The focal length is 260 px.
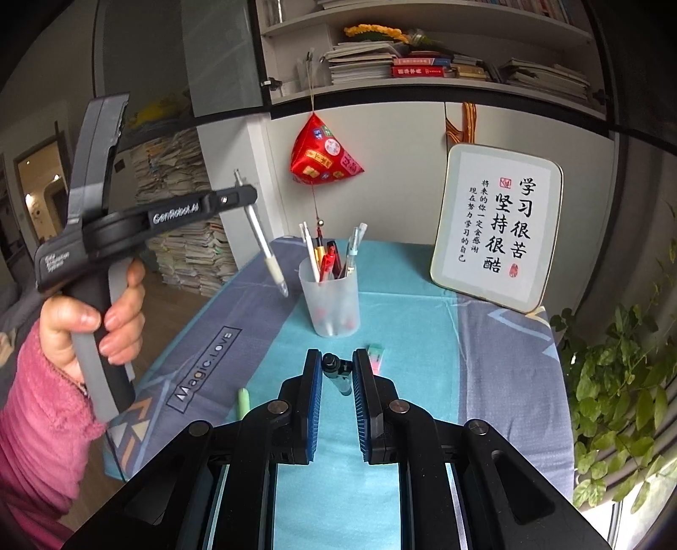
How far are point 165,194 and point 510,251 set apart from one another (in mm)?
1423

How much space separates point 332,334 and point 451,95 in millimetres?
627

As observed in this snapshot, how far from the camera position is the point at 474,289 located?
36.7 centimetres

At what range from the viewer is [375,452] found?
0.219 ft

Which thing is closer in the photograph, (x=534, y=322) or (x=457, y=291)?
(x=534, y=322)

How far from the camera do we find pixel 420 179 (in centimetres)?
62.6

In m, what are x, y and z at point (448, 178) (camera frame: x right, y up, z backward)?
(0.179, 0.177, -0.362)

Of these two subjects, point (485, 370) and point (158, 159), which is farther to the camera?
point (158, 159)

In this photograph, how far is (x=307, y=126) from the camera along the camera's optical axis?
583mm

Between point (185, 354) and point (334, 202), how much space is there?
0.593m

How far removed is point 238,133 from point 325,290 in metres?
0.649

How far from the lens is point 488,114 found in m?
0.449

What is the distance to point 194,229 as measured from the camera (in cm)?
112.7

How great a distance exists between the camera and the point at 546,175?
26.3cm

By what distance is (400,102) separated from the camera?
1.694ft

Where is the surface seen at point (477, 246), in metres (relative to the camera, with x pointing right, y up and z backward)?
(0.216, 0.065, -0.355)

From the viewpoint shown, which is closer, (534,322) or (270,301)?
(534,322)
